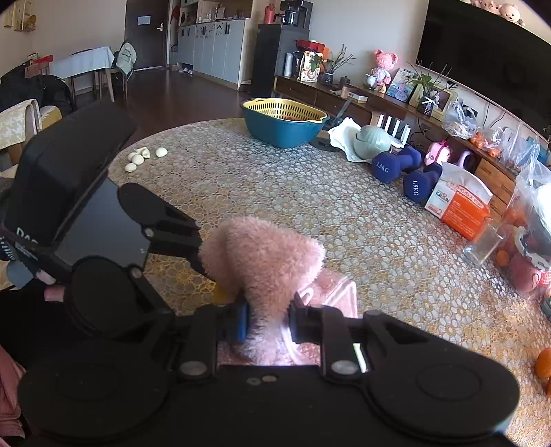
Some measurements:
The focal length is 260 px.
For this image, is the surface at (160, 53) less than 700 centimetres away from the camera? Reply YES or NO. YES
I'd like the distance from the camera to the surface at (145, 253). 15.9 centimetres
Check whether the distance from the camera to the surface at (352, 353) is below 4.3 centimetres. Reply YES or NO. NO
How much farther from the camera is the surface at (368, 47) than the surface at (373, 260)? 134.1 centimetres
Which sits further from the lens, the surface at (365, 166) or the surface at (333, 312)? the surface at (365, 166)
Distance between the surface at (160, 53) and the surface at (368, 47) please 431.2 centimetres
Length of the straight line joining the surface at (352, 353) and the surface at (145, 253)? 14.5 centimetres
